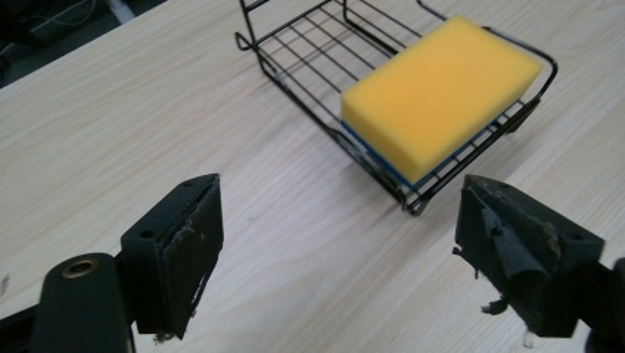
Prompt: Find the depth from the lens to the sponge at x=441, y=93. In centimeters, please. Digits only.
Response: 20

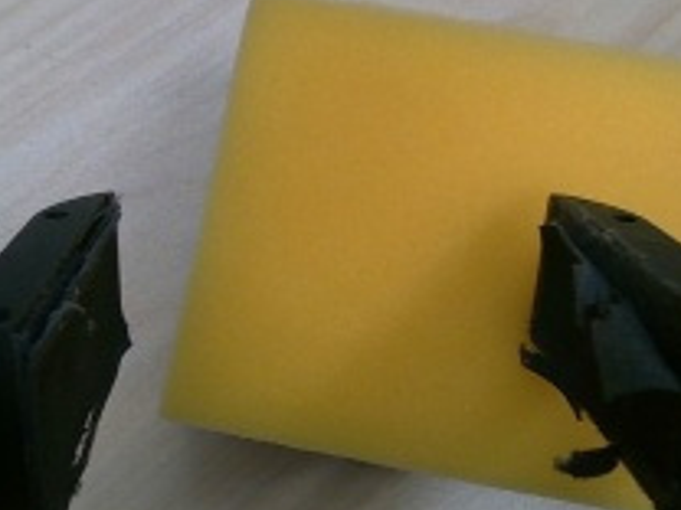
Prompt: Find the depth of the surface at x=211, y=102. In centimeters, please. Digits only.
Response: 14

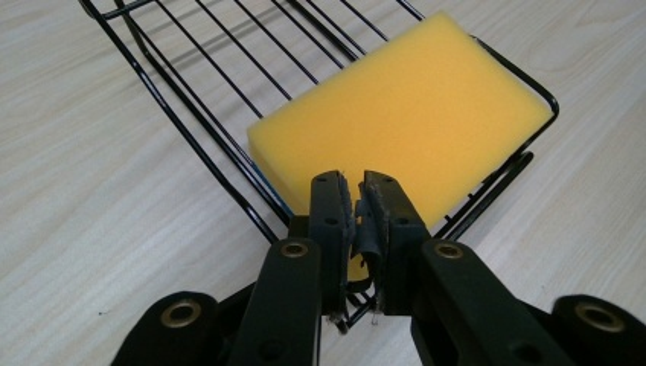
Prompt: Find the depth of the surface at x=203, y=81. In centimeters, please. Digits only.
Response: 21

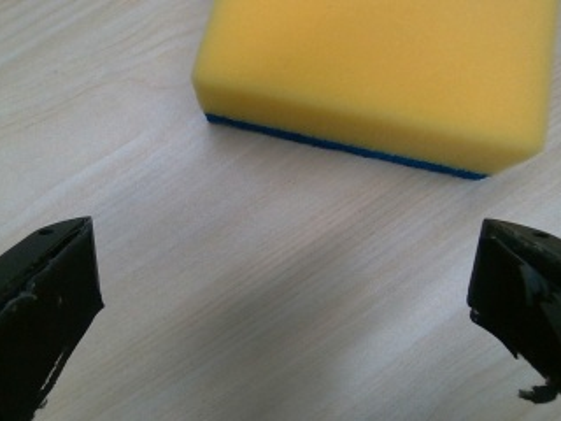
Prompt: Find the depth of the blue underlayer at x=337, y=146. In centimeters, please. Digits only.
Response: 15

